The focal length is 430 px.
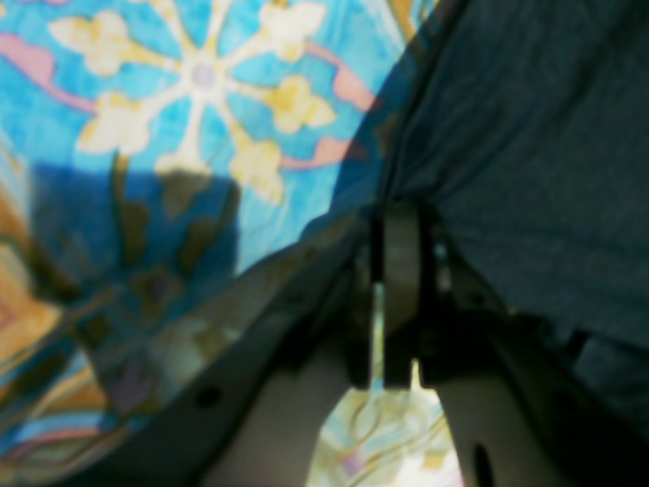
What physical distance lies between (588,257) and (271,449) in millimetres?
105

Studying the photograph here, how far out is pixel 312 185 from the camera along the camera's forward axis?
113 mm

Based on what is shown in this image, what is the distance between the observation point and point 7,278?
11.3 cm

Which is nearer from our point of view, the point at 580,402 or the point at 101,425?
the point at 580,402

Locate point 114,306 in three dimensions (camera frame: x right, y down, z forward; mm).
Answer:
(-50, 16, 115)

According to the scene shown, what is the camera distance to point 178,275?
0.115m

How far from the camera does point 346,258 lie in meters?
0.096

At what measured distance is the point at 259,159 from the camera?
112mm

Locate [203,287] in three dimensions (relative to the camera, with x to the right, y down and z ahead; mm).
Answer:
(-30, 11, 115)

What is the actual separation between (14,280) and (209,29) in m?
0.074

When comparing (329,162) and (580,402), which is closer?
(580,402)

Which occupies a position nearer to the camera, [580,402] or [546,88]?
[580,402]

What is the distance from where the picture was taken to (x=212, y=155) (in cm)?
11.1

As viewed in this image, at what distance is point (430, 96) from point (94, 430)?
0.394ft

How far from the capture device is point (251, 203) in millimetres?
113

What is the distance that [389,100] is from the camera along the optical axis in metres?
0.111

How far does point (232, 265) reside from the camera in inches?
4.52

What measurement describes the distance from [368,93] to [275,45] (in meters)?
0.025

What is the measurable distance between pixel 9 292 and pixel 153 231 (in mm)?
35

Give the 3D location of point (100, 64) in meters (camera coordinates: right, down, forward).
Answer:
(-0.049, -0.040, 0.107)

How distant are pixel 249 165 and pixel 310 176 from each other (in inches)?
0.59
